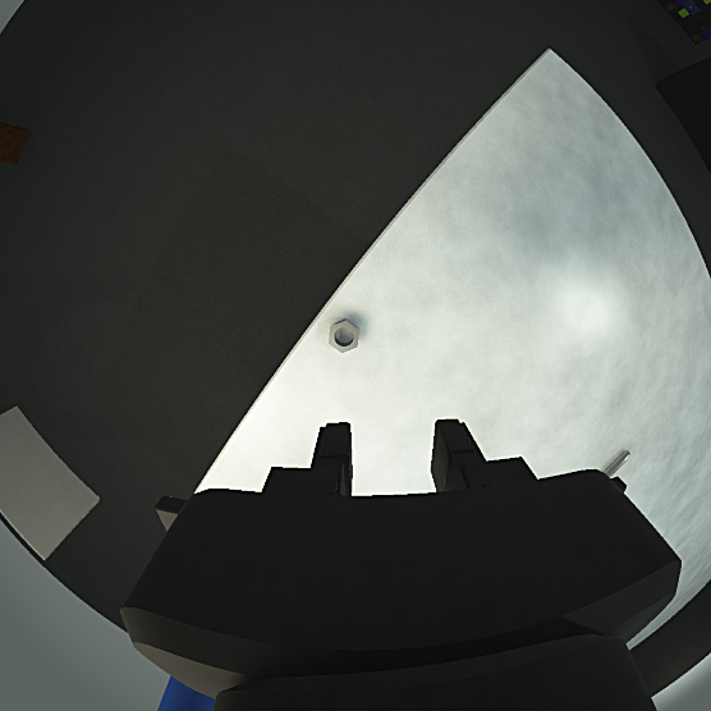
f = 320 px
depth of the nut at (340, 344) About 21.0 centimeters.
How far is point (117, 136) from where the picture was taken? About 73.2 centimeters.
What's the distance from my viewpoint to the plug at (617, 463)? About 23.5 centimeters.
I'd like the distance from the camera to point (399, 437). About 23.6 centimeters.
